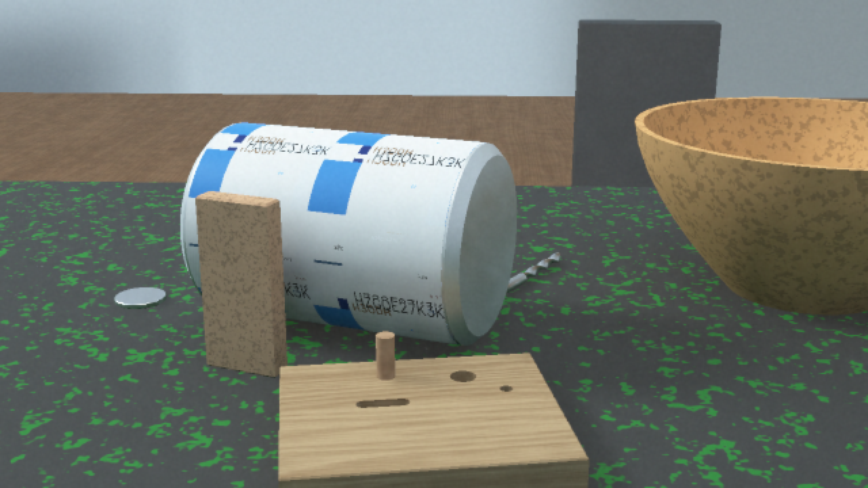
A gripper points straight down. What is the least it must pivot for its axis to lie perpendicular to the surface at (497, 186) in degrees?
Around 90 deg
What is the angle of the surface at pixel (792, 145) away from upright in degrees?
Around 27 deg
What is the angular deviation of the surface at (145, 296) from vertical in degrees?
Around 89 deg
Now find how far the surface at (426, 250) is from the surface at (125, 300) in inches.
Around 5.8 inches
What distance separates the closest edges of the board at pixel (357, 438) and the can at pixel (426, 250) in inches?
Around 0.5 inches
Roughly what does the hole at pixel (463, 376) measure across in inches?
Around 0.3 inches
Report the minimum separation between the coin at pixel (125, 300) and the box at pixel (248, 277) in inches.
Around 2.4 inches
